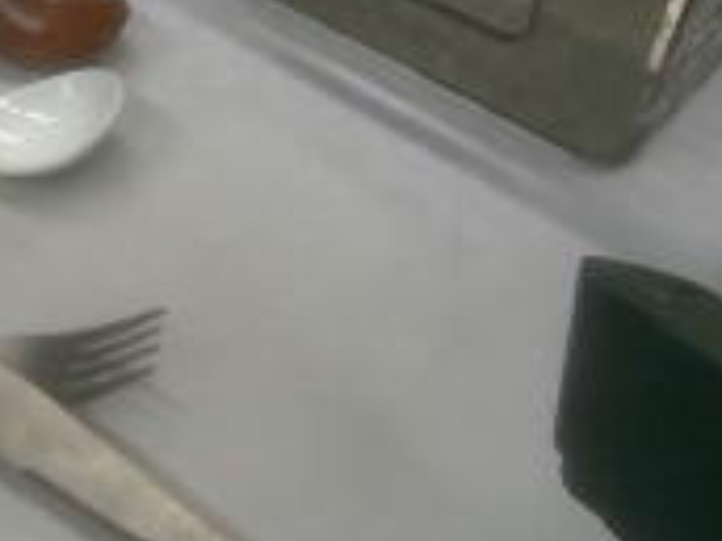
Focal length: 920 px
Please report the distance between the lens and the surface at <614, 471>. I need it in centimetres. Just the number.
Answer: 9.9
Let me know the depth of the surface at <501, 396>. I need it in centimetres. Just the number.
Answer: 23.9
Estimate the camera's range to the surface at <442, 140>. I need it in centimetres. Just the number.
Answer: 28.7
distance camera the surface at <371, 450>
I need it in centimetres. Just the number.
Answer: 22.9
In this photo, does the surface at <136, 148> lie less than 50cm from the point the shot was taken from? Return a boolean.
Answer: True
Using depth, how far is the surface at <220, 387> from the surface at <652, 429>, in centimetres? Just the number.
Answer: 15.8
